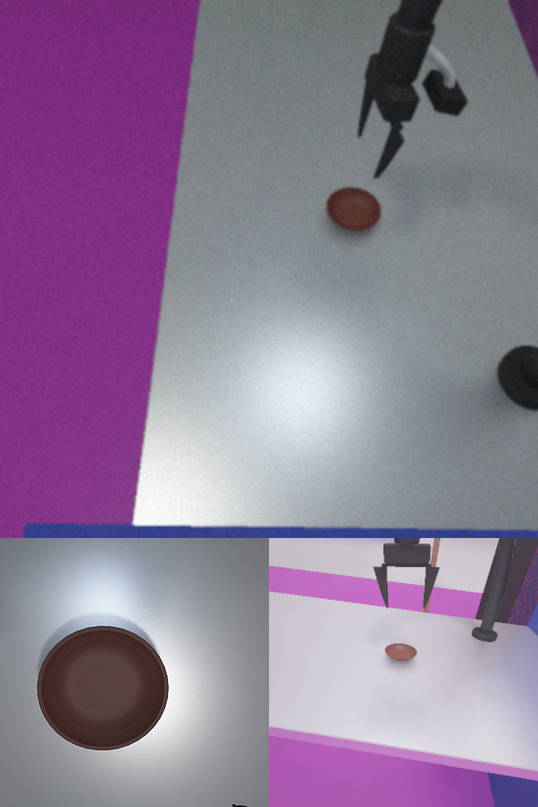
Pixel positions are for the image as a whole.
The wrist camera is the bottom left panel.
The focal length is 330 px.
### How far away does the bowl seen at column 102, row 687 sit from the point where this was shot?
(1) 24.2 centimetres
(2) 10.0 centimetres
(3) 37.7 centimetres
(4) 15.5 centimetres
1

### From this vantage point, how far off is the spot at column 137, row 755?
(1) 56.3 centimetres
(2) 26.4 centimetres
2

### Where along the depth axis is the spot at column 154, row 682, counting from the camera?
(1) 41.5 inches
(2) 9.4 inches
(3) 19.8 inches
2

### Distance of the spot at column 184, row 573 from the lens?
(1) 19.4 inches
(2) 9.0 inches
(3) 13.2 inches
2

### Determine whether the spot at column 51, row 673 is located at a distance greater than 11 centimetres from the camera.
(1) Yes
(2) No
1

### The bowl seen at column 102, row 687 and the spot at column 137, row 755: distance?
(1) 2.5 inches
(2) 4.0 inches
1

